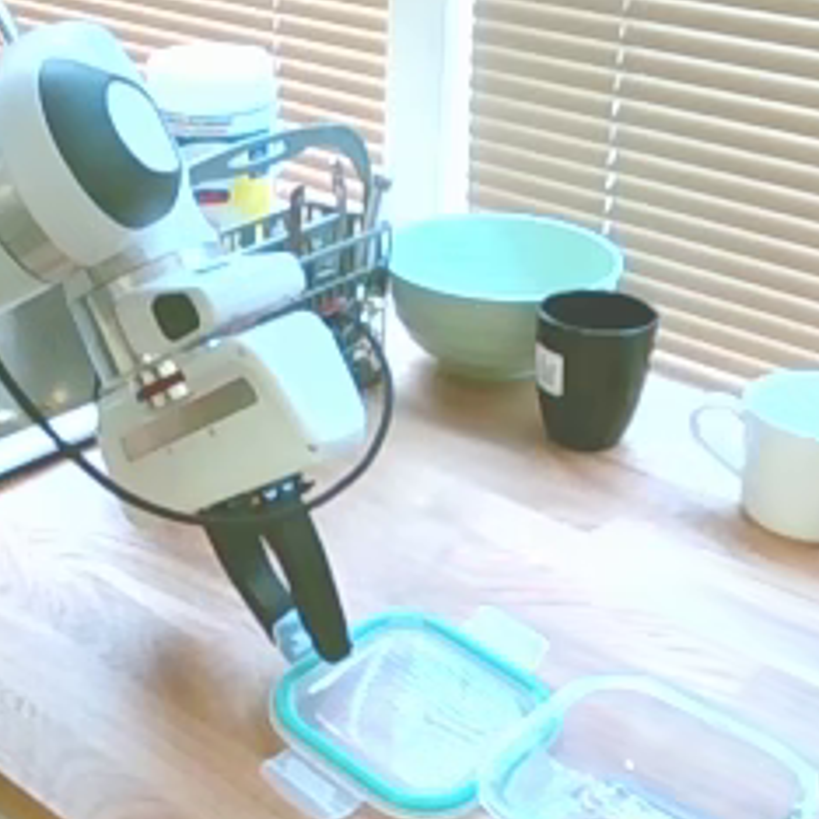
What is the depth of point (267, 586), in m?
0.753
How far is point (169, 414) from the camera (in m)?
0.738
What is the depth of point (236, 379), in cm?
68.1
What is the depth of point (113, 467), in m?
0.798
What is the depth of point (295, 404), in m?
0.648
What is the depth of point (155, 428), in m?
0.754
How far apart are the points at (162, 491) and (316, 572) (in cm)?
10.5
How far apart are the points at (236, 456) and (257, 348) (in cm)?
7.3
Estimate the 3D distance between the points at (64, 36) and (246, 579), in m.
0.292
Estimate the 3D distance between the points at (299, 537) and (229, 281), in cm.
14.0
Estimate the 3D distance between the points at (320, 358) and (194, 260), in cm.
9.0
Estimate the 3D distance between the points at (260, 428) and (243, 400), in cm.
1.8
